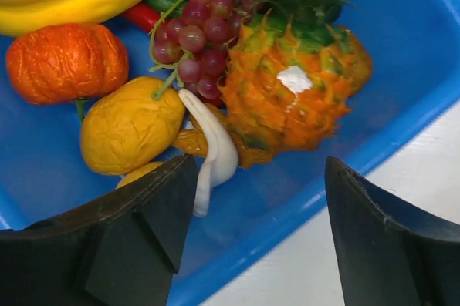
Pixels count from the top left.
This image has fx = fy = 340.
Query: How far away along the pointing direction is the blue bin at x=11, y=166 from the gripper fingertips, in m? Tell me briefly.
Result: Something like 0.018 meters.
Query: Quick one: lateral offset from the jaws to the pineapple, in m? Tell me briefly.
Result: 0.023 meters to the right, roughly.
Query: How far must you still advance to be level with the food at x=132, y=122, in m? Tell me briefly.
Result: Roughly 0.073 meters ahead of the tips.
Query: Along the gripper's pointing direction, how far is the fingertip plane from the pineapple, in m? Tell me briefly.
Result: Close to 0.086 meters.
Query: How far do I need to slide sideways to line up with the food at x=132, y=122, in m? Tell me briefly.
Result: About 0.097 meters to the left, I think.
